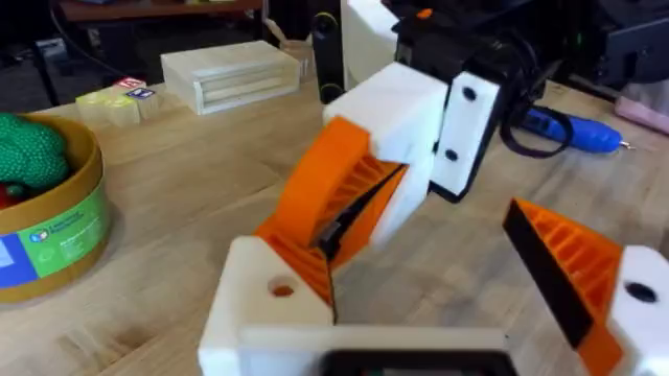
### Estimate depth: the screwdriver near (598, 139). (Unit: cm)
58.4cm

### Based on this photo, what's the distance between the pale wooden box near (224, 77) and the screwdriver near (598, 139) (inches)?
22.9in

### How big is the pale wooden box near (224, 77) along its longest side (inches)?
8.4in

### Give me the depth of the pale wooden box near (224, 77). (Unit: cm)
58.0cm

